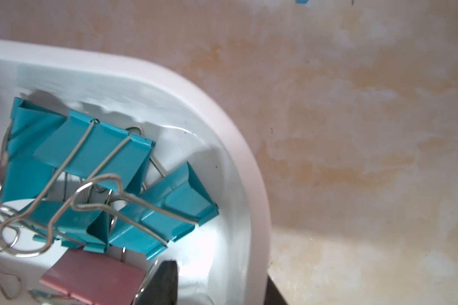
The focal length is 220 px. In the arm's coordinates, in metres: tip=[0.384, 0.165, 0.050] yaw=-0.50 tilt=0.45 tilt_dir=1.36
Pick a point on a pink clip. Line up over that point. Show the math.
Pink clip: pixel (90, 278)
Spot straight below the gripper: (214, 240)
Gap right in the picture ≈ -0.073 m
Gap up in the picture ≈ -0.021 m
Picture right, in the arm's axes = (cos(yaw), sin(yaw)) = (cos(-0.50), sin(-0.50)) = (0.878, -0.479)
Picture up, in the arm's axes = (-sin(yaw), cos(yaw)) = (0.479, 0.878)
Move = gap right × picture right + gap up × picture up = -0.073 × (0.878, -0.479) + (-0.021) × (0.479, 0.878) = (-0.074, 0.017) m
Goal = tip + move = (0.384, 0.165) + (-0.074, 0.017) = (0.310, 0.182) m
Length of the move = √((-0.074)² + 0.017²) = 0.076 m
Lined up before the move (within 0.02 m)? 0.076 ≥ 0.02, so no
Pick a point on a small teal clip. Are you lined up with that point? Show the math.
Small teal clip: pixel (37, 122)
Spot straight below the gripper: (214, 240)
Gap right in the picture ≈ -0.109 m
Gap up in the picture ≈ 0.067 m
Picture right, in the arm's axes = (cos(yaw), sin(yaw)) = (cos(-0.50), sin(-0.50)) = (0.878, -0.479)
Picture up, in the arm's axes = (-sin(yaw), cos(yaw)) = (0.479, 0.878)
Move = gap right × picture right + gap up × picture up = -0.109 × (0.878, -0.479) + 0.067 × (0.479, 0.878) = (-0.064, 0.111) m
Goal = tip + move = (0.384, 0.165) + (-0.064, 0.111) = (0.320, 0.276) m
Length of the move = √((-0.064)² + 0.111²) = 0.128 m
Lined up (within 0.02 m)? 0.128 ≥ 0.02, so no
